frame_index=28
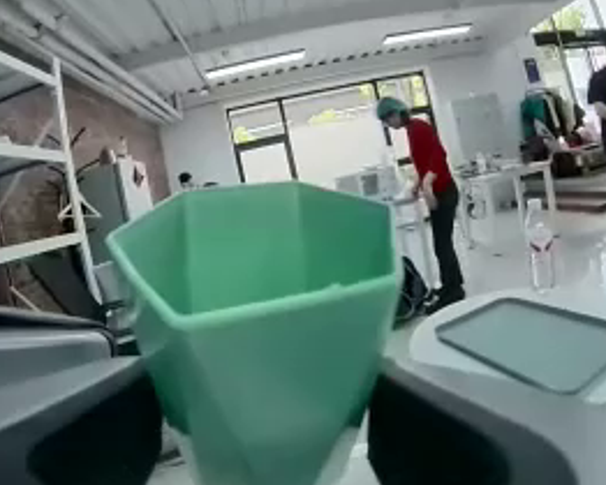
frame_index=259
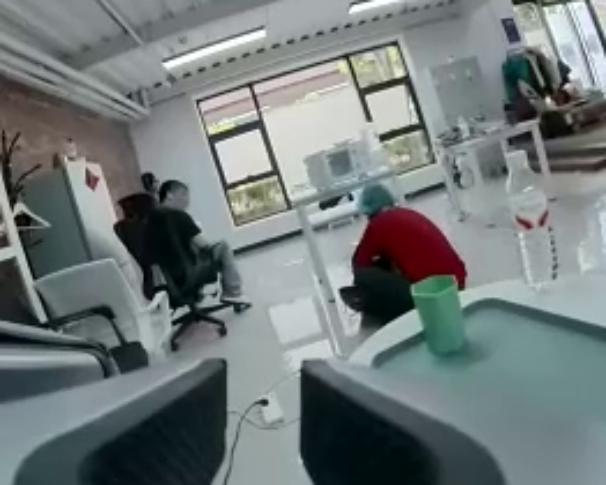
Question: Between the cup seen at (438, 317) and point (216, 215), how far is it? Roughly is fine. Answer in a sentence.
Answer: The distance of point (216, 215) from the cup seen at (438, 317) is about 14 feet.

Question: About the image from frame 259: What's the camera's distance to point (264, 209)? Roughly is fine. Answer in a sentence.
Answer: The range from the camera to point (264, 209) is 15 feet.

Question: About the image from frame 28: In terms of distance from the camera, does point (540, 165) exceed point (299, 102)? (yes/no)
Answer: No

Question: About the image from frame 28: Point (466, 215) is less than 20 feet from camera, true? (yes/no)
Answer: Yes

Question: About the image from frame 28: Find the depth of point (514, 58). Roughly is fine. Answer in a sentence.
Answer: Measured from the camera, point (514, 58) is 16 feet away.

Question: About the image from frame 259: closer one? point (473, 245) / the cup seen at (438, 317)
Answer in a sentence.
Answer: Of point (473, 245) and the cup seen at (438, 317), the shallower in depth is the cup seen at (438, 317).

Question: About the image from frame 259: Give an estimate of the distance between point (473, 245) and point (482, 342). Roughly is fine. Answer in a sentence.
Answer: The Euclidean distance from point (473, 245) to point (482, 342) measures 8 feet.

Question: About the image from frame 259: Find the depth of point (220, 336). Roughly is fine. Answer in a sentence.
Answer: The estimated depth of point (220, 336) from the camera is 8 feet.

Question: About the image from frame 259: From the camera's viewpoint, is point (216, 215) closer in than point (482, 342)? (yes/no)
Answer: No

